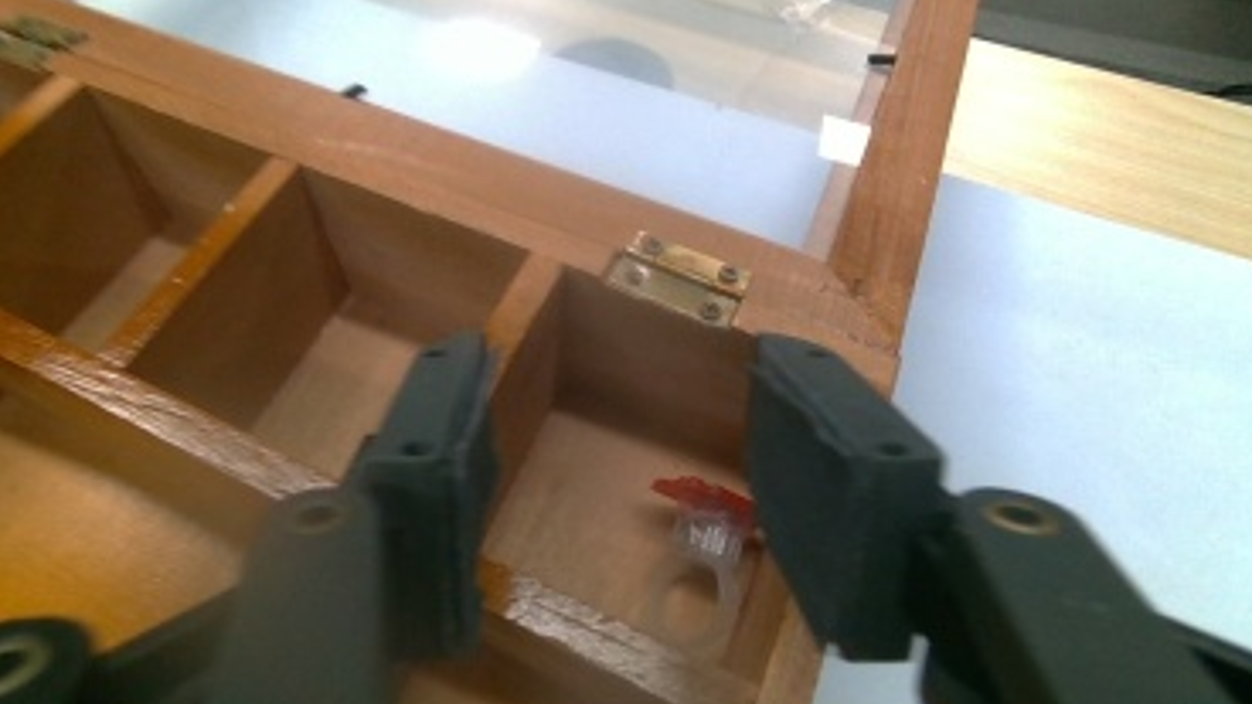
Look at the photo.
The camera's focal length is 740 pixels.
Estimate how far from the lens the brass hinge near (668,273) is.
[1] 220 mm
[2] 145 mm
2
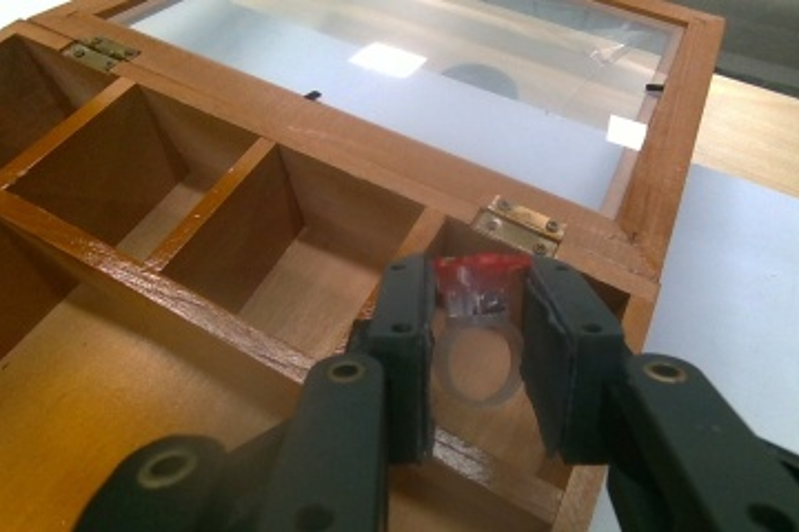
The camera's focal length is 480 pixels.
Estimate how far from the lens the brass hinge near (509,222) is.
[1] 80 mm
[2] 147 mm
2
